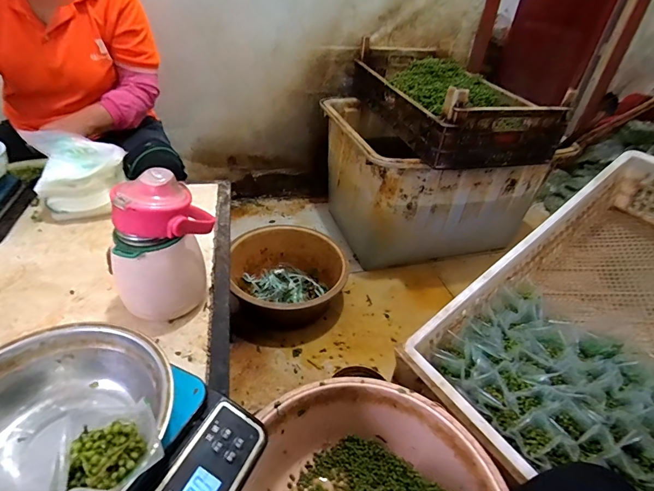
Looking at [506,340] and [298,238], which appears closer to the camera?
[506,340]

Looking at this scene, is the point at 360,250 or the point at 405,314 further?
the point at 360,250

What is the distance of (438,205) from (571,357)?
622mm

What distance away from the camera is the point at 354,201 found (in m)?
1.245

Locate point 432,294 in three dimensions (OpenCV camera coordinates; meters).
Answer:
(0.353, 0.166, 1.267)

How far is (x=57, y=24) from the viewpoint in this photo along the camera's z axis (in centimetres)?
83.4

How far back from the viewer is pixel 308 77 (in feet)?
4.618

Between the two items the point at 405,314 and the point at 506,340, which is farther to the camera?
the point at 405,314

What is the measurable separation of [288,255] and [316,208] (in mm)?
389

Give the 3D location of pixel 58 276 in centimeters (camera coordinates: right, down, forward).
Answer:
(-40.3, 4.6, 56.6)

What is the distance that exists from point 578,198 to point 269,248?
0.846 meters

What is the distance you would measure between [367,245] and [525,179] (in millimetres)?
551

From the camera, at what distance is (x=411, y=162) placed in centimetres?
102.9

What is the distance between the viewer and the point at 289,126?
149.2cm

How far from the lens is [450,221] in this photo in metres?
1.246

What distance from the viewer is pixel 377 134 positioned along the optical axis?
58.13 inches

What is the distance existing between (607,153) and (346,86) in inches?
58.38

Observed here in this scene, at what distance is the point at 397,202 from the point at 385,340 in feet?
1.338

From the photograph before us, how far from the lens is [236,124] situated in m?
1.488

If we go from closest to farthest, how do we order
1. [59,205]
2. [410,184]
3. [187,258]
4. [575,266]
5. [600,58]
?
[187,258]
[59,205]
[575,266]
[410,184]
[600,58]

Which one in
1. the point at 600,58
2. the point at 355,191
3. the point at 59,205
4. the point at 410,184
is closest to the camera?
the point at 59,205

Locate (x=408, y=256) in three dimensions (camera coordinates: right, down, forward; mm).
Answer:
(291, 38, 1354)

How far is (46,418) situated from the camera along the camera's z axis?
1.171 feet
